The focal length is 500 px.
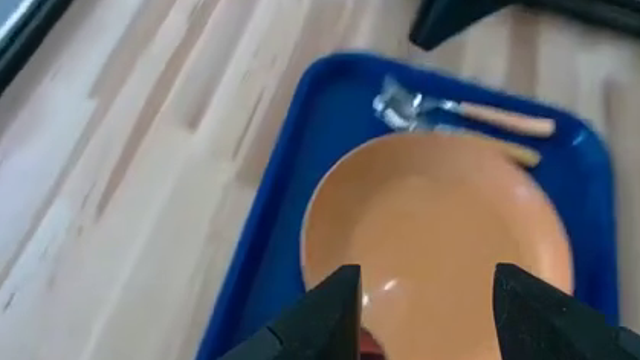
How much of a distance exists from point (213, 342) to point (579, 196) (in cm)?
40.6

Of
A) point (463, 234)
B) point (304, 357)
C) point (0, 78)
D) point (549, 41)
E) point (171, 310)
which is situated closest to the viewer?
point (304, 357)

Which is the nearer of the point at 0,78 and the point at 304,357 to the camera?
the point at 304,357

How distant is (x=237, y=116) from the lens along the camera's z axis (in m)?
0.537

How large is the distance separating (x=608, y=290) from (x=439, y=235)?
0.175 metres

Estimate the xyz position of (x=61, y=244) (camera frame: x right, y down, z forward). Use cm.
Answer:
(-22.0, 5.7, 45.6)

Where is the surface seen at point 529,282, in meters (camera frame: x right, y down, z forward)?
(0.040, 0.020, 0.089)

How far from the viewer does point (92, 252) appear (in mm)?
454

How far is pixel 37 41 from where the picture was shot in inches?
22.12

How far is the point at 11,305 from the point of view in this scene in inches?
16.83

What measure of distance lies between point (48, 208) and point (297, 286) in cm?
23.0

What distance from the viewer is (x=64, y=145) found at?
19.86 inches

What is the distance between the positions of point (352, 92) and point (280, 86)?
0.261 feet

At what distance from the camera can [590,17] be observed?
2.151 feet

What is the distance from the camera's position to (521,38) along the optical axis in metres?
0.635

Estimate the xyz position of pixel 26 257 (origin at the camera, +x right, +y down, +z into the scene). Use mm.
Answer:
(-244, 66, 448)

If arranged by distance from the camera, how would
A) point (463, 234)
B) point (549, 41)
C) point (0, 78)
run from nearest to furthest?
point (463, 234)
point (0, 78)
point (549, 41)

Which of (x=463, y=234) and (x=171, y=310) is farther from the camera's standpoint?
(x=463, y=234)

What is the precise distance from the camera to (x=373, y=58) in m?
0.564

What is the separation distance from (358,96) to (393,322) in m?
0.258

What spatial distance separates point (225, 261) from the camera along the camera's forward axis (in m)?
0.457

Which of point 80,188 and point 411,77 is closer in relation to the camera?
point 80,188

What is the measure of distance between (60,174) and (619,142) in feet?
1.986
